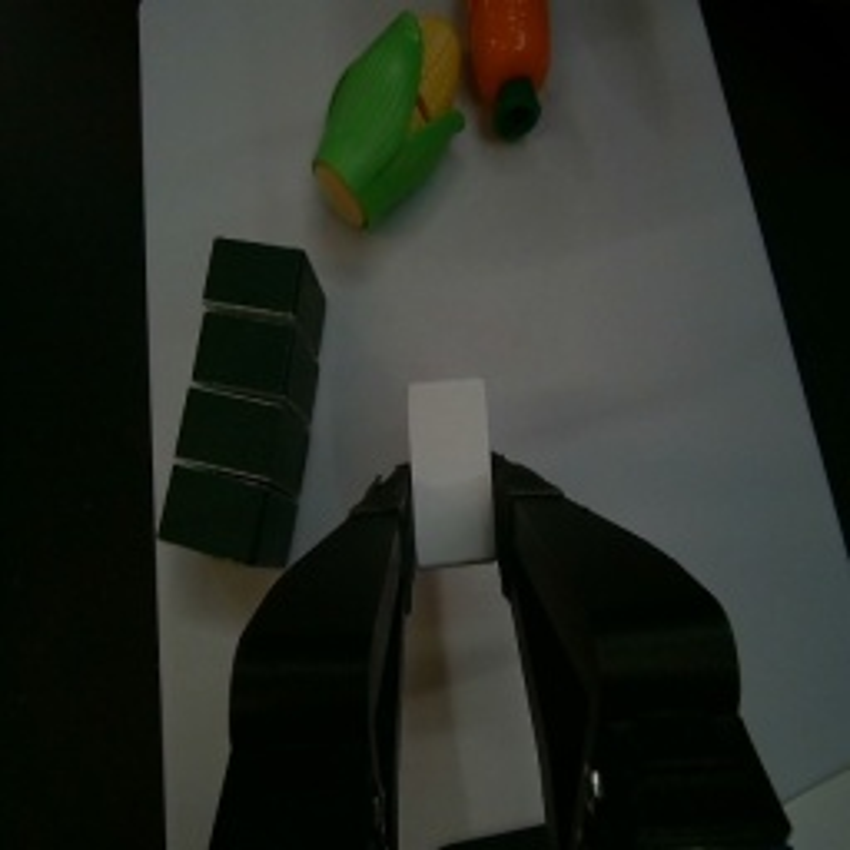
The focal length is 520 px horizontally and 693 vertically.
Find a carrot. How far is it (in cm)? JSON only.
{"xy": [509, 41], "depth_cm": 22.3}
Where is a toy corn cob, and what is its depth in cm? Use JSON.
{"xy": [390, 121], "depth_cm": 20.7}
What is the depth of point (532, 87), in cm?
22.6
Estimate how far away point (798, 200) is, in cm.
23.4
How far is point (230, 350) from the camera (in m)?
0.193
